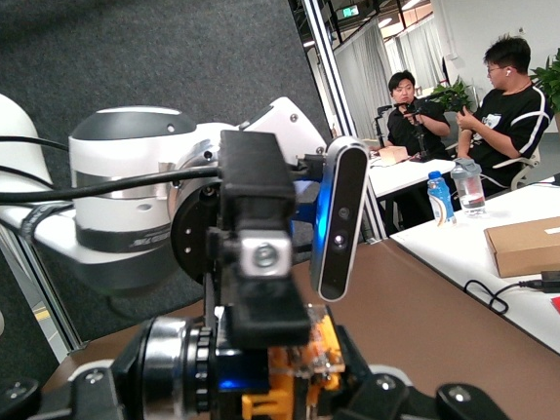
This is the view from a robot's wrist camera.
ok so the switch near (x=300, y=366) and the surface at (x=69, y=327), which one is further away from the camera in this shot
The surface at (x=69, y=327).
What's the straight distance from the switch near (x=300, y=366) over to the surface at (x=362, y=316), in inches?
About 34.8 inches.
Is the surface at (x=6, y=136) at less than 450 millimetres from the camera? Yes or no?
Yes.
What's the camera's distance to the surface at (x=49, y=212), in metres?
About 0.308 metres.
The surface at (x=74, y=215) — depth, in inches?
About 11.4 inches.
